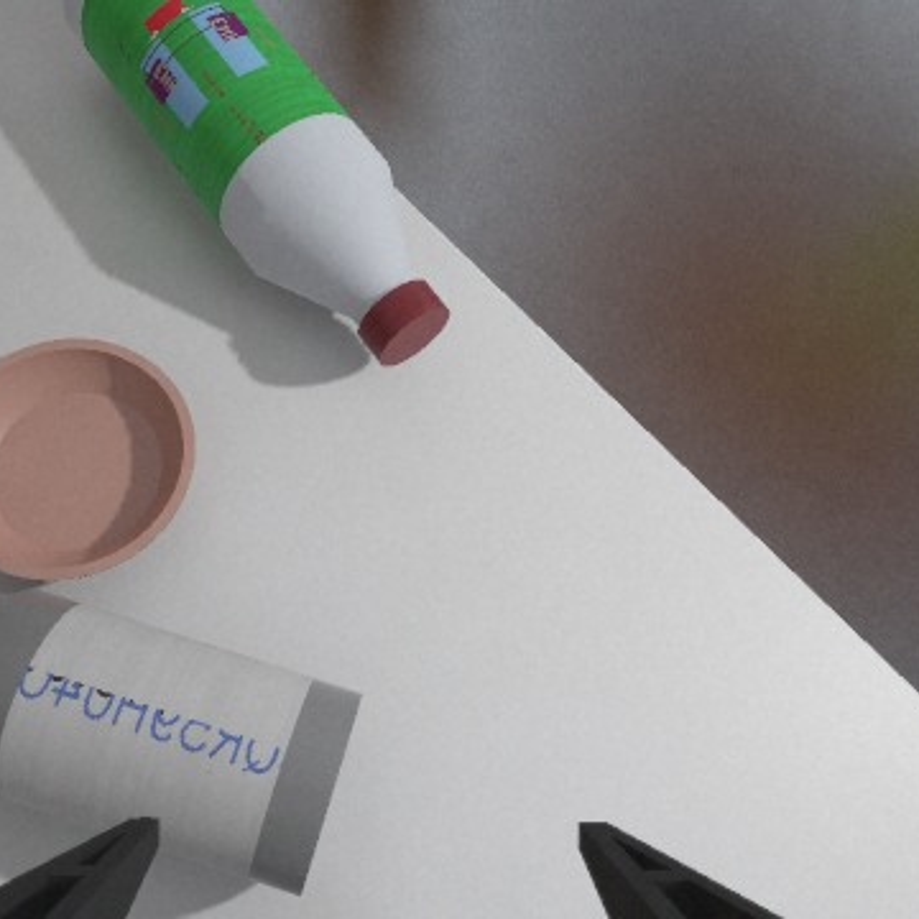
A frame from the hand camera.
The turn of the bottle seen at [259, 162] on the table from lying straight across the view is 53 deg.
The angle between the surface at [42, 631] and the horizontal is 34 deg.
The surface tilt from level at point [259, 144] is 23 deg.
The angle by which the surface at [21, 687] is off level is 1 deg.
